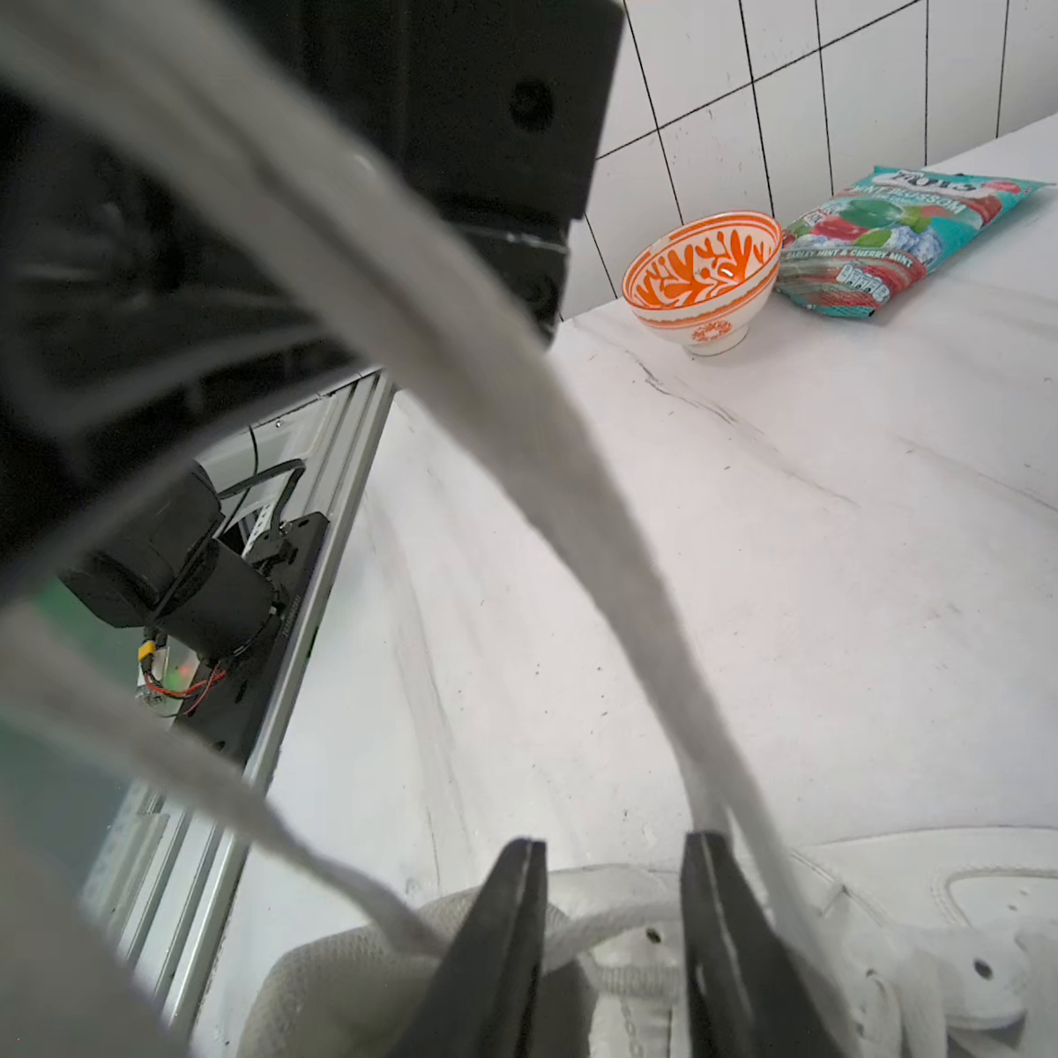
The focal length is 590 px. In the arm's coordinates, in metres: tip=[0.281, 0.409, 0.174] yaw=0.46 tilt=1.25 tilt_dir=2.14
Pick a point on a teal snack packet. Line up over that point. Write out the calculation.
Teal snack packet: pixel (874, 240)
Spot straight below the gripper: (755, 1014)
Offset right in the picture ≈ 0.150 m
Offset up in the picture ≈ 0.383 m
Picture right, in the arm's axes = (cos(yaw), sin(yaw)) = (cos(0.46), sin(0.46)) = (0.896, 0.444)
Picture up, in the arm's axes = (-sin(yaw), cos(yaw)) = (-0.444, 0.896)
Move = offset right × picture right + offset up × picture up = 0.150 × (0.896, 0.444) + 0.383 × (-0.444, 0.896) = (-0.036, 0.410) m
Goal = tip + move = (0.281, 0.409) + (-0.036, 0.410) = (0.245, 0.819) m
Distance to move = √((-0.036)² + 0.410²) = 0.412 m
Lined up to begin with (within 0.02 m)? 0.412 ≥ 0.02, so no
